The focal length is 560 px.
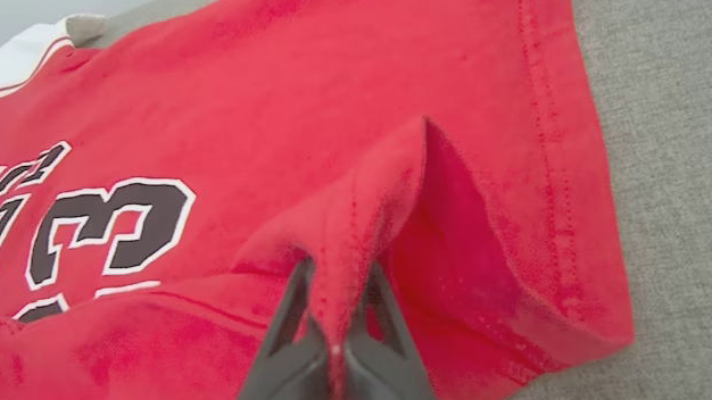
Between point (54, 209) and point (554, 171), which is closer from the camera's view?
point (554, 171)

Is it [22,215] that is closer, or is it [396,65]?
[396,65]

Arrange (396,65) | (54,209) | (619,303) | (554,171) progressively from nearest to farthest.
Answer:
(619,303) → (554,171) → (396,65) → (54,209)

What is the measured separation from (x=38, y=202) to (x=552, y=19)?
21.9 cm

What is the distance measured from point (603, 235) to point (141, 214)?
6.30 inches

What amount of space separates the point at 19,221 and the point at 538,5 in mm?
226

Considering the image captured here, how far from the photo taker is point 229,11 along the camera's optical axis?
0.868 ft

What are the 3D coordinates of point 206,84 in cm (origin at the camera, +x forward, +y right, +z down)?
(25.0, -6.5, -5.0)

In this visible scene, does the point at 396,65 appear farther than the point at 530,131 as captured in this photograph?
Yes

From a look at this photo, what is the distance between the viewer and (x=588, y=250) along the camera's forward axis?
0.143 metres

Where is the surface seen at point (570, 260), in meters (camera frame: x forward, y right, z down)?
(0.142, 0.055, 0.016)

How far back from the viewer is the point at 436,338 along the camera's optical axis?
13.9 centimetres

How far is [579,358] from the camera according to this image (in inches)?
5.09

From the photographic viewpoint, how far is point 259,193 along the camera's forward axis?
0.195 m

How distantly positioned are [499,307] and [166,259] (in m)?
0.115

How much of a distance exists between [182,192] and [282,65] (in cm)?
6.8

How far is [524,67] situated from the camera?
7.31 inches

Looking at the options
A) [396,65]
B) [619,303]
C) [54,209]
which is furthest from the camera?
[54,209]

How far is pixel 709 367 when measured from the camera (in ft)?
0.393

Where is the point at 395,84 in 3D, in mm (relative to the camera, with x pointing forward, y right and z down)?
(204, 14, -41)

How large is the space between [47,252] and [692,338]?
0.221 m

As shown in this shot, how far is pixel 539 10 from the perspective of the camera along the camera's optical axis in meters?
0.199

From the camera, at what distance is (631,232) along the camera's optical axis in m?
0.143
